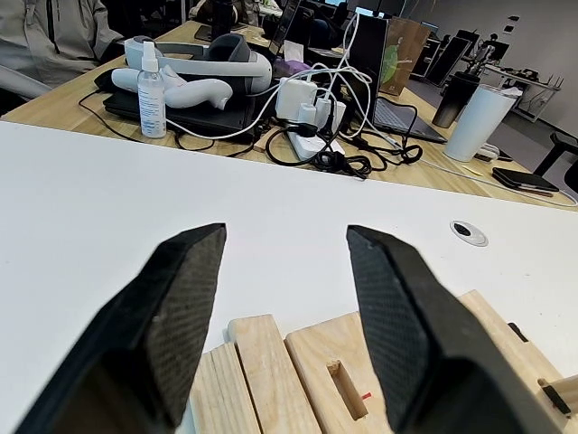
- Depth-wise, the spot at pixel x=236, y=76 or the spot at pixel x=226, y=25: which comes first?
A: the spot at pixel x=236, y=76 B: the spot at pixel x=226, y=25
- A: the spot at pixel x=236, y=76
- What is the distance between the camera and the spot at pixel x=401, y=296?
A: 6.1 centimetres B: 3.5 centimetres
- A: 6.1 centimetres
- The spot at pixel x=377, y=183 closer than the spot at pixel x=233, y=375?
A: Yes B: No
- B: No
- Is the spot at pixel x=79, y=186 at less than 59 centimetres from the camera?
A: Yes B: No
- A: Yes
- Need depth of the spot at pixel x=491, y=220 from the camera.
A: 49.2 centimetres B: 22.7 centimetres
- A: 49.2 centimetres
